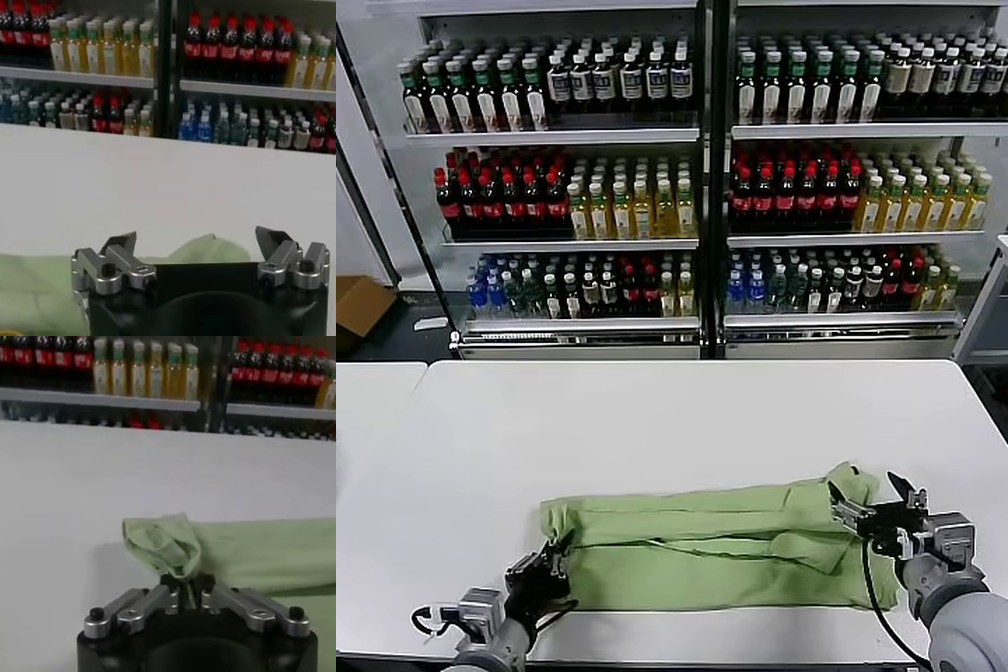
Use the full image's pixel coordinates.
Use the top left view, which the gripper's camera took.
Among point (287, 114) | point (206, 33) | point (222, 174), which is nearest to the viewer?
point (222, 174)

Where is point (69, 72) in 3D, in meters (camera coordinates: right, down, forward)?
(-0.401, -0.392, 1.279)

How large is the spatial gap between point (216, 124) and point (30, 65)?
0.816 meters

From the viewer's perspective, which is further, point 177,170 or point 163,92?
point 163,92

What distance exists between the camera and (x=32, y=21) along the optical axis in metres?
1.237

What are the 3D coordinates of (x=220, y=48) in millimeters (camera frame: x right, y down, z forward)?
(210, -475, 1189)

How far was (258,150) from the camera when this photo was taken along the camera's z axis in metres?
0.540

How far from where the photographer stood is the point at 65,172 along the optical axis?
0.462 m

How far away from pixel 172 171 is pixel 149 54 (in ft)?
2.887

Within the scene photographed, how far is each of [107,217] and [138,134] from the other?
3.365 ft

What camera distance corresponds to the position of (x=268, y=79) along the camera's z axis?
1.213 m

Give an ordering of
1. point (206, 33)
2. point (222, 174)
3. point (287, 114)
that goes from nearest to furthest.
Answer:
1. point (222, 174)
2. point (206, 33)
3. point (287, 114)

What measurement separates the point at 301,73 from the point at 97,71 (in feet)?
2.719

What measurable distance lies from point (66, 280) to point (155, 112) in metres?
0.975

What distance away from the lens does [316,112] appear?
4.264 ft

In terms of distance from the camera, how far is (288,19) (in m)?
1.352

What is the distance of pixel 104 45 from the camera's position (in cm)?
123.5

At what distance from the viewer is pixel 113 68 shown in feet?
4.154

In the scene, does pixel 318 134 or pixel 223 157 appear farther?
pixel 318 134

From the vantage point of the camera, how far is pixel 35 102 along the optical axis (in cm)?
139.1

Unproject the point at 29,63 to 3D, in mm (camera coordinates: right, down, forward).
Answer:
(-578, -439, 1318)

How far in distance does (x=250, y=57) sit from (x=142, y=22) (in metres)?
0.473

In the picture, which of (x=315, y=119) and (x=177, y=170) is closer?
(x=177, y=170)
